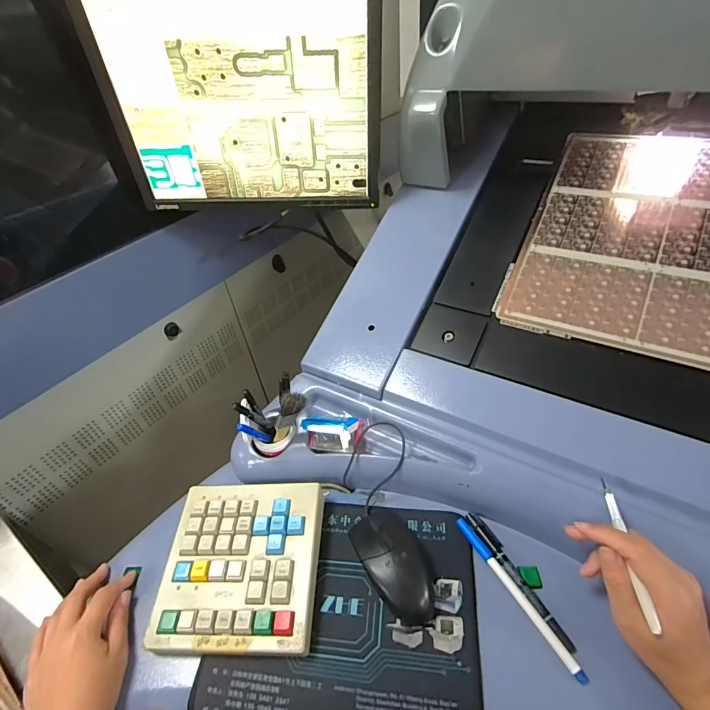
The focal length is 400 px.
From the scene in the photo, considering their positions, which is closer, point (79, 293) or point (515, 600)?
point (515, 600)

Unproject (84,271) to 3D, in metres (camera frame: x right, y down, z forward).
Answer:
(-0.441, -0.136, 0.660)

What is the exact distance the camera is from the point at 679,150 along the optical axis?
57.0 cm

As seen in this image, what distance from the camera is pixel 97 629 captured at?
1.261ft

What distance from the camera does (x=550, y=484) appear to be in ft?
1.349

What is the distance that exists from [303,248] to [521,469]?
88.0 cm

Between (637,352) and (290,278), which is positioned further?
(290,278)

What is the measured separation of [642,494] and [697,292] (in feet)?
0.786

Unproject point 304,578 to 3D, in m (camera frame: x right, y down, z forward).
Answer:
(-0.051, 0.223, 0.403)

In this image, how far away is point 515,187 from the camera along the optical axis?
0.587 meters

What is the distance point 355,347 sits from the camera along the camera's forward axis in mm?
543

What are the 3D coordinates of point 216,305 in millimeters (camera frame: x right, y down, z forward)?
(-329, -117, 956)

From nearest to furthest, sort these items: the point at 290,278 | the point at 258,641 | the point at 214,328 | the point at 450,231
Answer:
the point at 258,641 < the point at 450,231 < the point at 214,328 < the point at 290,278

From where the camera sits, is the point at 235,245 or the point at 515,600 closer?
the point at 515,600

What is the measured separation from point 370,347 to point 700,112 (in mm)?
441

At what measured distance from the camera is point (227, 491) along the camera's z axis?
477mm

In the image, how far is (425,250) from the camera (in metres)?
0.586

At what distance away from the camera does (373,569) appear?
399mm

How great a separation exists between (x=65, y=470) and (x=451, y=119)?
93.8 centimetres

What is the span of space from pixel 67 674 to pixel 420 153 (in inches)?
27.74

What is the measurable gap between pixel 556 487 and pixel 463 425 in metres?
0.109

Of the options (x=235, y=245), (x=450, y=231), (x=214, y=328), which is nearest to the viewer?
(x=450, y=231)

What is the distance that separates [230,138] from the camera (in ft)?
1.906
